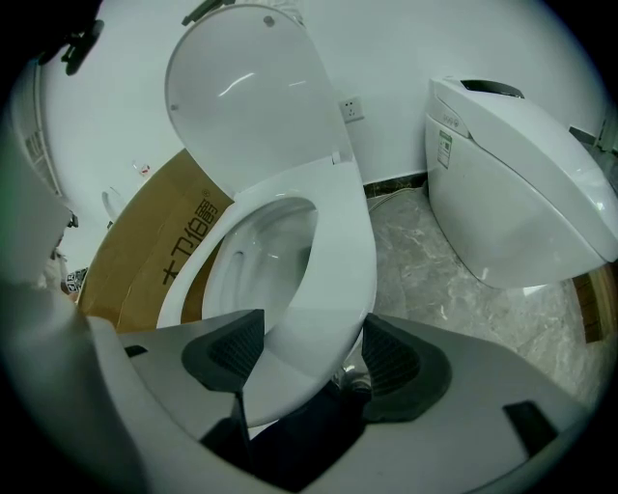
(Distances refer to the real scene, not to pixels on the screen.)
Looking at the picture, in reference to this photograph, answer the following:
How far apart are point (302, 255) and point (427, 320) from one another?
484 mm

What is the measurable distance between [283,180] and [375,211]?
53.7cm

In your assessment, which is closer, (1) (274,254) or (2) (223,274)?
(2) (223,274)

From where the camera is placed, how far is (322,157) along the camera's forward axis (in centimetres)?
28.6

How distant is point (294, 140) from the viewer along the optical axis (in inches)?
10.34

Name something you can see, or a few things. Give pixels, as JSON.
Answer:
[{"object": "lid", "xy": [247, 106]}]

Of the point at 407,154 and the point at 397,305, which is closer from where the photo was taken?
the point at 397,305

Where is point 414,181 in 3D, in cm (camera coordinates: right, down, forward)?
(52.9, -31.3, 62.8)

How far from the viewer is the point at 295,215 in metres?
0.394

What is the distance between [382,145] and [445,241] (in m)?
0.481

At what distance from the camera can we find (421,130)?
1.385 feet

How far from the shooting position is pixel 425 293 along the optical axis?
429 mm

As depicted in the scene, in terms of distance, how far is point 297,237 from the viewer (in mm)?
439

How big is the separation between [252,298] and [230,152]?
0.361 meters

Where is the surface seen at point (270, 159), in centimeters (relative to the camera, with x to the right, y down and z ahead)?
(-9.3, -19.0, 30.1)

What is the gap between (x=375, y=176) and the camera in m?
0.646

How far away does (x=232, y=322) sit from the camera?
0.064m

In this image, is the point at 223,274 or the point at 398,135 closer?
the point at 223,274
